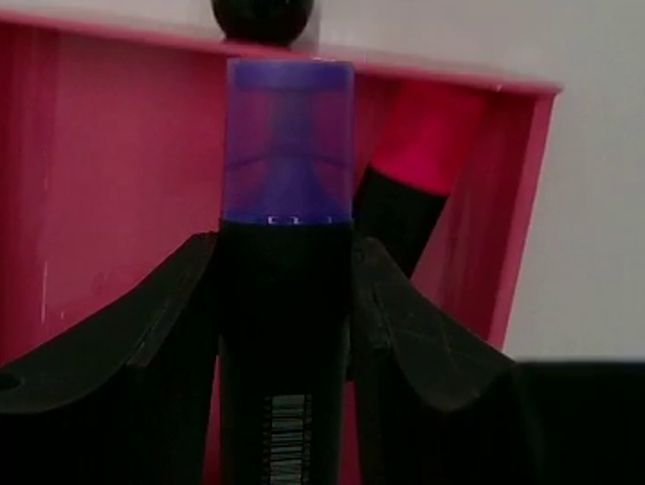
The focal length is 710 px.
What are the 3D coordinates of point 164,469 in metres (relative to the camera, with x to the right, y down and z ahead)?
(-0.018, 0.026, 0.084)

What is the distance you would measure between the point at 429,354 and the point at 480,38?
162 millimetres

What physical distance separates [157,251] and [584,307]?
153 millimetres

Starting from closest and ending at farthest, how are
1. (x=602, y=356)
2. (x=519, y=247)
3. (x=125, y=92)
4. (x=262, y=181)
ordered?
1. (x=262, y=181)
2. (x=519, y=247)
3. (x=125, y=92)
4. (x=602, y=356)

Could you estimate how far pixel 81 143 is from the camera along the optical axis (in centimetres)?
24.0

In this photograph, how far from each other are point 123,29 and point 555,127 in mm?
140

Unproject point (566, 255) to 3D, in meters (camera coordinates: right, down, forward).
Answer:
(0.085, 0.004, 0.248)

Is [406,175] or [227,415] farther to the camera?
[406,175]

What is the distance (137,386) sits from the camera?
7.5 centimetres

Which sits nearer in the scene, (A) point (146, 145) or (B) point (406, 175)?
(B) point (406, 175)

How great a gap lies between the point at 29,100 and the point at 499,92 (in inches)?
6.04

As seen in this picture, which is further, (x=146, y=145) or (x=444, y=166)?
(x=146, y=145)

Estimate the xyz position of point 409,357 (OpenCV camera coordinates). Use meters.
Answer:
(0.010, 0.013, 0.085)

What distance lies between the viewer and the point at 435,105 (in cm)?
21.2

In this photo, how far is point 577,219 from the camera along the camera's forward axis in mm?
242

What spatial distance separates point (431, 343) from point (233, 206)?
62 mm

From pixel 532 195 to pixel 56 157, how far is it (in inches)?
6.20

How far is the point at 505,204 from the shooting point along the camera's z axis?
213mm

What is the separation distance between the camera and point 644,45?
0.219m

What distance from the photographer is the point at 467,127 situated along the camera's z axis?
21.5 centimetres

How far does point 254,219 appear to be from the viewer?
137 mm

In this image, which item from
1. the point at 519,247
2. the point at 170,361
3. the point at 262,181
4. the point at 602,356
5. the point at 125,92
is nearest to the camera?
the point at 170,361

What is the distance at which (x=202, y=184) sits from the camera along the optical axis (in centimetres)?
24.2
